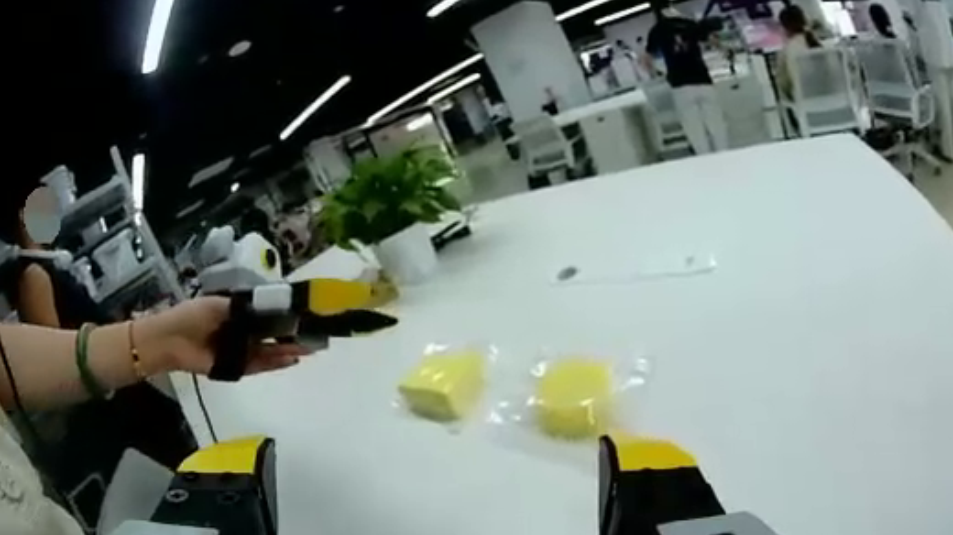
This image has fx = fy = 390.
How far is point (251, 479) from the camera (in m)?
0.08
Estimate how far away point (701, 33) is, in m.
1.85
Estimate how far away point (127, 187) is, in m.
1.82
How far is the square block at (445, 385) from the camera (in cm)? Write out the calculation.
Real size: about 10.8 cm
Edges: (398, 385), (484, 385)
Size in pixels = 484 - 398 = 86 px
Distance from the camera = focal length * real size / size in pixels = 390 * 10.8 / 86 = 49.0 cm
